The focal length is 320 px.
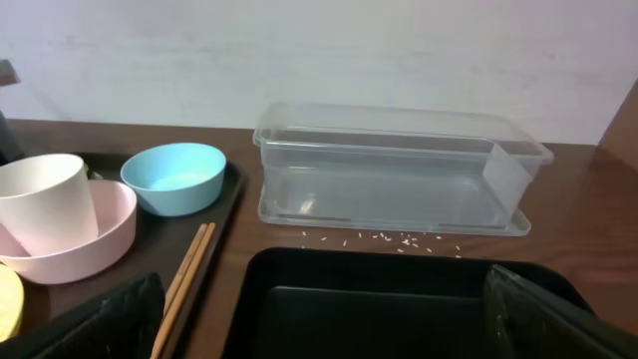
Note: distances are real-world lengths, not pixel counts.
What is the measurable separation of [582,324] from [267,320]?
0.797ft

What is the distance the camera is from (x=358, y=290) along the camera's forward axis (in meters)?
0.297

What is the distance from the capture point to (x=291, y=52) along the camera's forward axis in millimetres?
546

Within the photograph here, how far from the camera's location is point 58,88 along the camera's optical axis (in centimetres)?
57.9

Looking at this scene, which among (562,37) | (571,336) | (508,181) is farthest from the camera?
(562,37)

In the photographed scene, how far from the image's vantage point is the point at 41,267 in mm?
264

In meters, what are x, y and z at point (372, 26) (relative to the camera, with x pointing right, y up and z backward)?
(0.091, 0.246, -0.522)

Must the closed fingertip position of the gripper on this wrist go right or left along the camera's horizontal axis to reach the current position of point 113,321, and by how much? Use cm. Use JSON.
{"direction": "left", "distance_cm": 4.6}

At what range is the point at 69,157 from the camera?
303mm

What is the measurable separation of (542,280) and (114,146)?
0.602 m

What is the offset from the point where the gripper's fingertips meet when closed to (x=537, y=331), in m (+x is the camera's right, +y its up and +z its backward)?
(0.051, 0.000, 0.022)

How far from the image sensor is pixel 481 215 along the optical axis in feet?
1.327

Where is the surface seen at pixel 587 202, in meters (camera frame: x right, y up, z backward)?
(0.382, -0.035, -0.450)

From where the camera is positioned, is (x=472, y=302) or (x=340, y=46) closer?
(x=472, y=302)

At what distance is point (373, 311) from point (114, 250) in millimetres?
244

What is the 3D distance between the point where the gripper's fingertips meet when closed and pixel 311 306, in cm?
20.2

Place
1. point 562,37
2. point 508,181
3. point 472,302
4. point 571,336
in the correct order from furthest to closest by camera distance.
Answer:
point 562,37
point 508,181
point 472,302
point 571,336

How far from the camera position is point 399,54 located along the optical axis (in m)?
0.545

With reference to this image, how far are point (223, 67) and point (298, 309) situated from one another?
440mm

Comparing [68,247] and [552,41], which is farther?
[552,41]

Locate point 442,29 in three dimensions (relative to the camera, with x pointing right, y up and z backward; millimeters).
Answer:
(205, 242, -522)

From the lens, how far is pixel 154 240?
0.340 metres

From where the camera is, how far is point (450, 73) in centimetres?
56.1

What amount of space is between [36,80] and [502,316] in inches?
30.06

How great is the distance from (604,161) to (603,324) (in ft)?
2.241

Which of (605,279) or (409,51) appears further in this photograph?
(409,51)

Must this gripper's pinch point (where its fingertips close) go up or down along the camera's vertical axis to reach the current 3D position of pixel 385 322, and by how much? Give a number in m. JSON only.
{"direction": "down", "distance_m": 0.087}
